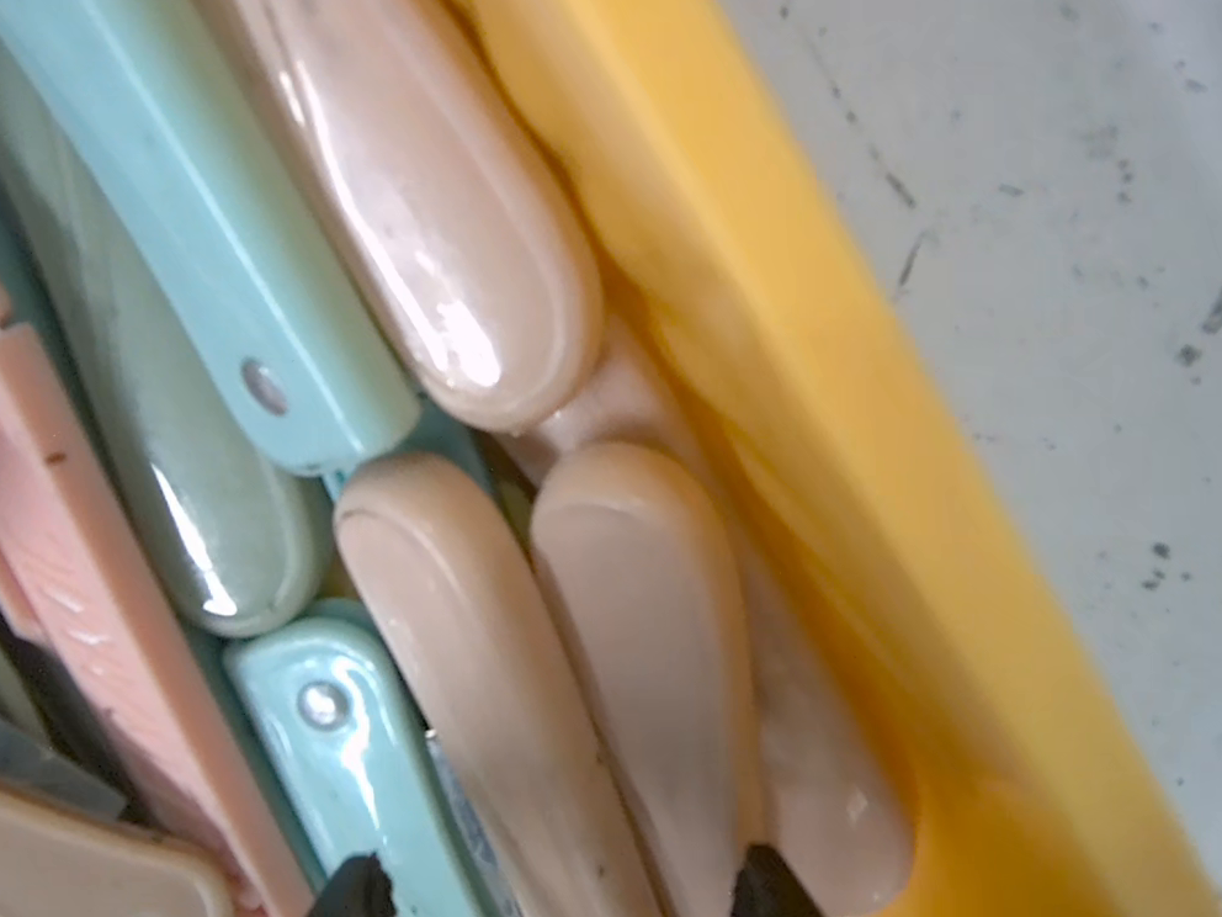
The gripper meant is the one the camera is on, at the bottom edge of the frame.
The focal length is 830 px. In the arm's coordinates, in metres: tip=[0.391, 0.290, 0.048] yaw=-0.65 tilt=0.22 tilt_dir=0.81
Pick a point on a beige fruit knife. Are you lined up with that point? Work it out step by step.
Beige fruit knife: pixel (441, 572)
Going straight down, the gripper lands at: (552, 869)
Gap right in the image ≈ -0.013 m
Gap up in the image ≈ 0.037 m
Image right, in the arm's axes = (cos(yaw), sin(yaw)) = (cos(-0.65), sin(-0.65)) = (0.796, -0.605)
Image up, in the arm's axes = (-sin(yaw), cos(yaw)) = (0.605, 0.796)
Move = gap right * image right + gap up * image up = -0.013 * (0.796, -0.605) + 0.037 * (0.605, 0.796) = (0.012, 0.037) m
New position = tip + move = (0.391, 0.290) + (0.012, 0.037) = (0.403, 0.327) m
Distance to move = sqrt(0.012^2 + 0.037^2) = 0.039 m
Lined up (within 0.02 m)? 0.039 >= 0.02, so no
